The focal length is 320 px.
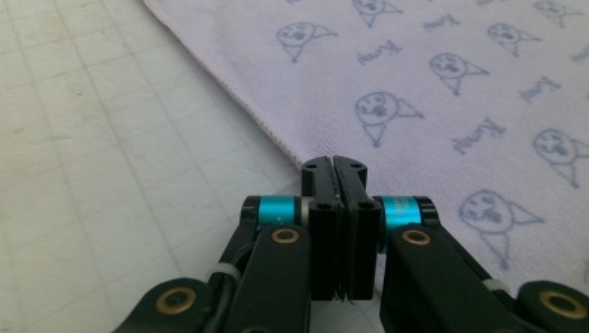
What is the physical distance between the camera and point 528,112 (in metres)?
0.14

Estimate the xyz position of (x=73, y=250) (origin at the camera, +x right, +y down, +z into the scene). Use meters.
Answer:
(-0.067, 0.025, 0.097)

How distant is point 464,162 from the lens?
4.56 inches

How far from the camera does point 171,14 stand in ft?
0.55

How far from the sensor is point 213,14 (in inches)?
6.67

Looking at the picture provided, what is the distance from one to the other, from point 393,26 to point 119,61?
13.9cm

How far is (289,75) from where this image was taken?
140 mm

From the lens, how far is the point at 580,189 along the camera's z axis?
4.41 inches

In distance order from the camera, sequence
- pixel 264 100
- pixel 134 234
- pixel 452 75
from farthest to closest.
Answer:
1. pixel 452 75
2. pixel 264 100
3. pixel 134 234

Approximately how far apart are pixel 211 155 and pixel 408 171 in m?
0.07

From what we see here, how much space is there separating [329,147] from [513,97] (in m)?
0.10

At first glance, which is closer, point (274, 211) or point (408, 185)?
point (274, 211)

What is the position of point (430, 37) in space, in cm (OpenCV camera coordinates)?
(7.4, -7.0, 17.4)

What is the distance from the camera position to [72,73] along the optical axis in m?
0.14

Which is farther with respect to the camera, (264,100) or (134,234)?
(264,100)

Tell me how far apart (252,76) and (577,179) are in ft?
0.44

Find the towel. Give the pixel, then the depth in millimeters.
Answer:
[443, 81], 154 millimeters

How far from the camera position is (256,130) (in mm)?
125
